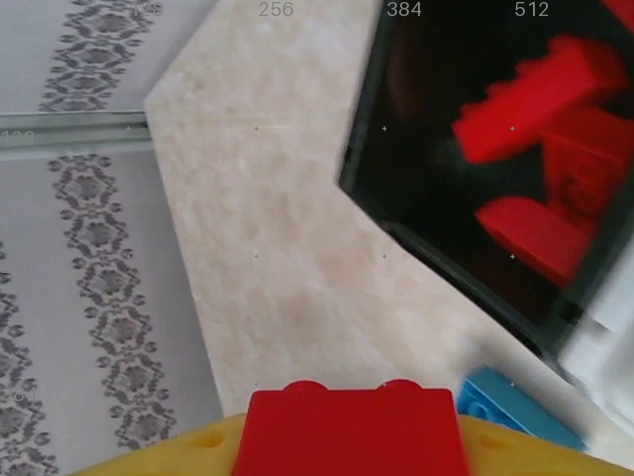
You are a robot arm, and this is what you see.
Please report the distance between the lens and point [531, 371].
The depth of point [531, 371] is 26.1 cm.
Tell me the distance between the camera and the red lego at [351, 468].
The depth of the red lego at [351, 468] is 6.8 cm.
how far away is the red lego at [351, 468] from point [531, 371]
Taking depth into account, point [531, 371] and the red lego at [351, 468] are 22.4 cm apart.
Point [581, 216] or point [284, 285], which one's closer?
Checking point [284, 285] against point [581, 216], the one with less depth is point [581, 216].
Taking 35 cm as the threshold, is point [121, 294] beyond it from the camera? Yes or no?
Yes.
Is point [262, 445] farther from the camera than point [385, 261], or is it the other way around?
From the camera's viewpoint, the farther of point [262, 445] and point [385, 261] is point [385, 261].
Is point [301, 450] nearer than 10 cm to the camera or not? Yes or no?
Yes.
